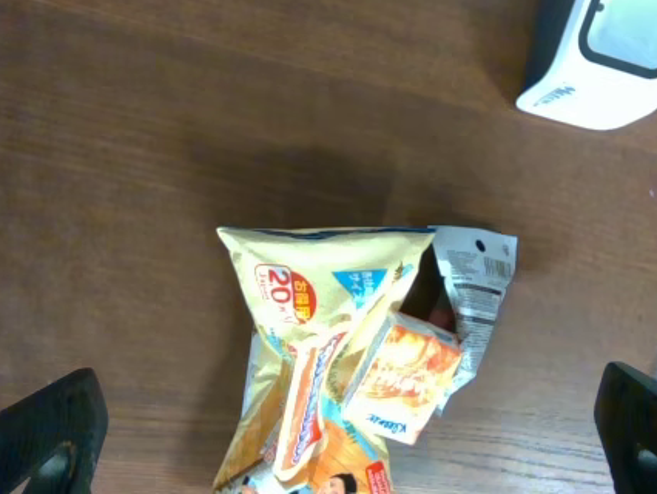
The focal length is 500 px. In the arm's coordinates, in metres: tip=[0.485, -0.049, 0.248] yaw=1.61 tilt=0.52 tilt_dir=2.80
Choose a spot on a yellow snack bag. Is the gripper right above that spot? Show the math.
Yellow snack bag: at (324, 278)
Where the gripper would land: (282, 286)
Error right in the image ≈ 0.024 m
Error up in the image ≈ 0.004 m
Image right, in the arm's axes = (cos(yaw), sin(yaw)) = (cos(1.61), sin(1.61)) = (-0.039, 0.999)
Image up, in the arm's axes = (-sin(yaw), cos(yaw)) = (-0.999, -0.039)
Move = error right * image right + error up * image up = 0.024 * (-0.039, 0.999) + 0.004 * (-0.999, -0.039) = (-0.005, 0.024) m
Goal = tip + move = (0.485, -0.049) + (-0.005, 0.024) = (0.480, -0.025) m
Length of the move = sqrt((-0.005)^2 + 0.024^2) = 0.025 m
Lined up (within 0.02 m)? 0.025 >= 0.02, so no
